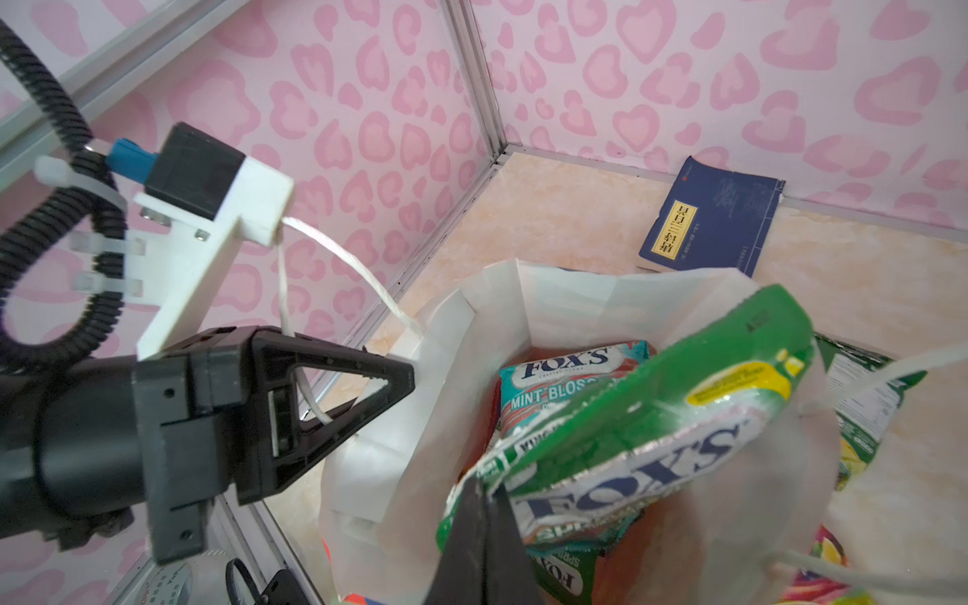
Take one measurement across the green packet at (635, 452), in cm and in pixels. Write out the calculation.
Real span ≈ 3.4 cm
Edges: (596, 382), (660, 497)
Apparent span = √((660 - 596)² + (497 - 382)²) = 132 px
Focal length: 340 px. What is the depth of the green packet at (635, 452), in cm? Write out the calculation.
Distance from the camera = focal length × real span / apparent span = 340 × 3.4 / 132 = 8.8 cm
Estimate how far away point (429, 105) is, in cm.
60.2
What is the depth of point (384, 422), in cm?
19.6
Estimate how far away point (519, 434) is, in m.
0.087
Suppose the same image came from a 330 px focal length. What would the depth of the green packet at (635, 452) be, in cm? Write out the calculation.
Distance from the camera = focal length × real span / apparent span = 330 × 3.4 / 132 = 8.5 cm
